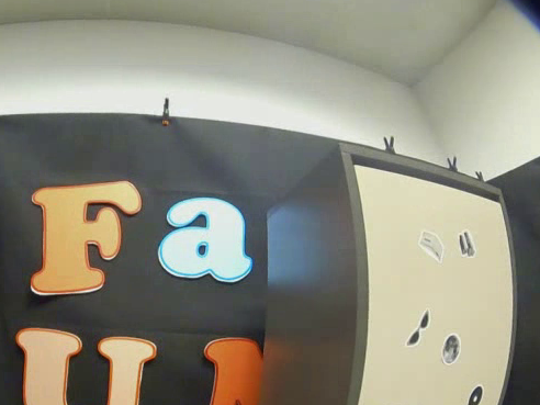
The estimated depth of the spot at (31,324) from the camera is 576 mm.
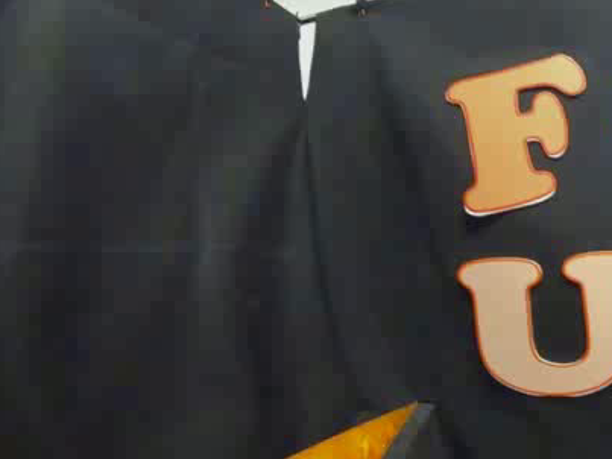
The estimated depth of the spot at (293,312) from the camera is 887 mm.
